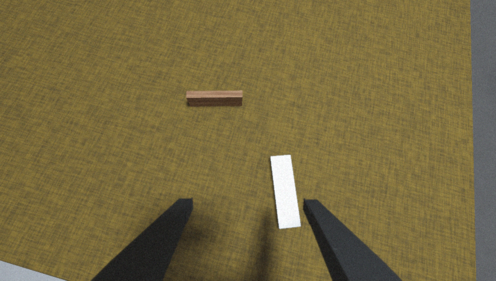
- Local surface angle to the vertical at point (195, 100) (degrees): 1
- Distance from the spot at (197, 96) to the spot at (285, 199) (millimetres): 152
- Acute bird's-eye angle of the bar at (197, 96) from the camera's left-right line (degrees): 2
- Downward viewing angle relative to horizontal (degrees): 75
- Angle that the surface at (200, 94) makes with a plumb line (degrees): 87
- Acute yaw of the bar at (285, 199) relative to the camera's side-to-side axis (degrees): 85
